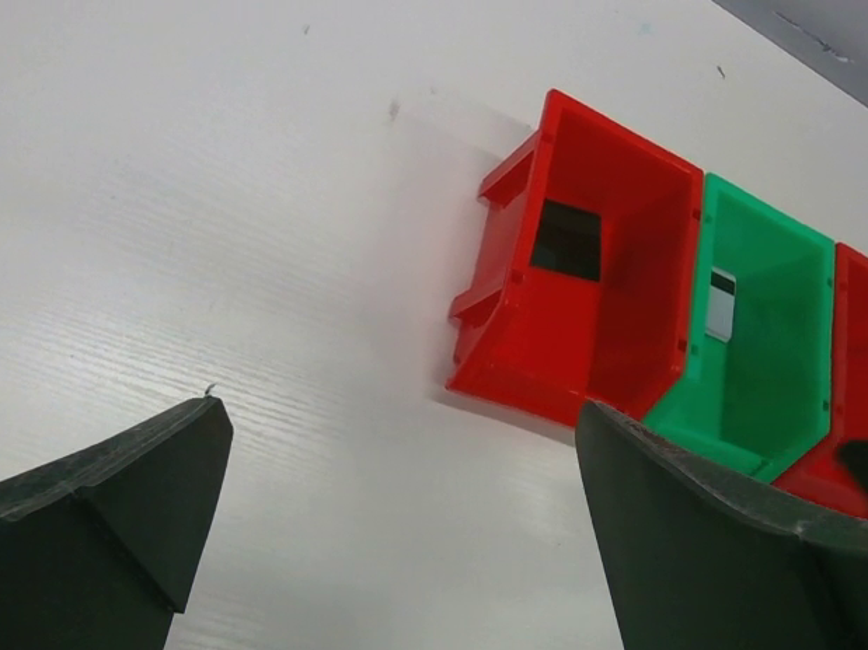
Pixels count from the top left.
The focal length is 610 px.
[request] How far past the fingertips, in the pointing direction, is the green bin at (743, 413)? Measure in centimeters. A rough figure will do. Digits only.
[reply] 16
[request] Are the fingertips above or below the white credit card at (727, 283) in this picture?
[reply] below
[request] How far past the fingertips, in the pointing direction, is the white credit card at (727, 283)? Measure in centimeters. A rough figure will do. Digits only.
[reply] 25
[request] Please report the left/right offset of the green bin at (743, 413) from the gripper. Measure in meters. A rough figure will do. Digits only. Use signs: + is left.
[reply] -0.24
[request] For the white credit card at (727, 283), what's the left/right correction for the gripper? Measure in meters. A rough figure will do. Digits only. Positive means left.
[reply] -0.24
